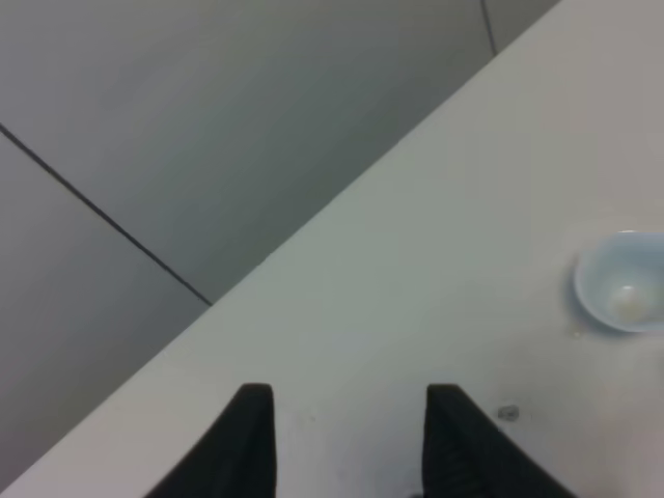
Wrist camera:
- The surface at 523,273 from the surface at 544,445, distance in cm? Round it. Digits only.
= 10
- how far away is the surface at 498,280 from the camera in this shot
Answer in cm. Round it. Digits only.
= 40
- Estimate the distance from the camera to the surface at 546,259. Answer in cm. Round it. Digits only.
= 40
